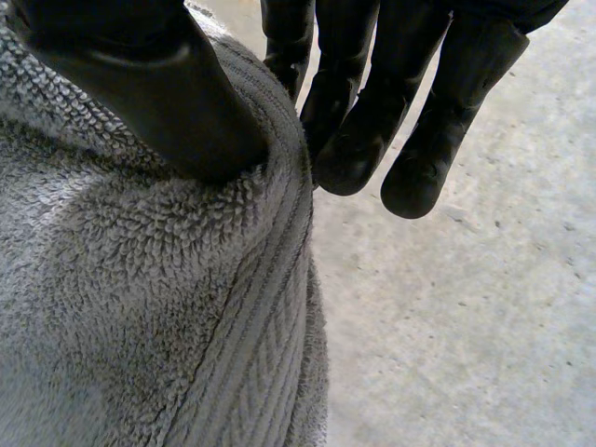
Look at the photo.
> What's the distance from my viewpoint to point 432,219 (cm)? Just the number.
66.1
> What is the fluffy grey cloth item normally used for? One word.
Drying
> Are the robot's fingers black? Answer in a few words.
Yes, they are black.
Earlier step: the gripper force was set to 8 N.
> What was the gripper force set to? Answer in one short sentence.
The gripper force was set to 8 N.
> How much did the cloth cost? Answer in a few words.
Can't tell from the photo.
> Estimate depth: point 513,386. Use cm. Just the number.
60.1
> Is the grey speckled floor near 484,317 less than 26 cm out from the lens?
No.
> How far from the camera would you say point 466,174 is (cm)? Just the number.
65.5
